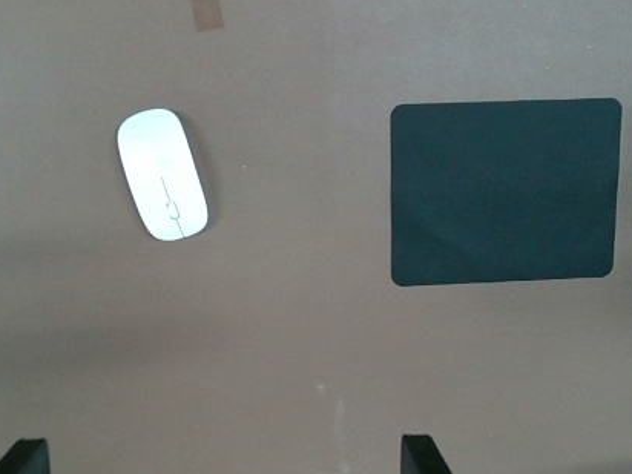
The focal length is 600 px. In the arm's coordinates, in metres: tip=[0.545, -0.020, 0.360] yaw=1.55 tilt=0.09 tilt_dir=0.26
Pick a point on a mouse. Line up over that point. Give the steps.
Mouse: pixel (154, 146)
Spot straight below the gripper: (243, 221)
Error right in the picture ≈ -0.073 m
Error up in the picture ≈ 0.069 m
Picture right, in the arm's axes = (cos(yaw), sin(yaw)) = (cos(1.55), sin(1.55)) = (0.021, 1.000)
Picture up, in the arm's axes = (-sin(yaw), cos(yaw)) = (-1.000, 0.021)
Move = error right × picture right + error up × picture up = -0.073 × (0.021, 1.000) + 0.069 × (-1.000, 0.021) = (-0.071, -0.072) m
New position = tip + move = (0.545, -0.020) + (-0.071, -0.072) = (0.474, -0.092) m
Length of the move = √((-0.071)² + (-0.072)²) = 0.101 m
Lined up before moving (within 0.02 m)? 0.101 ≥ 0.02, so no
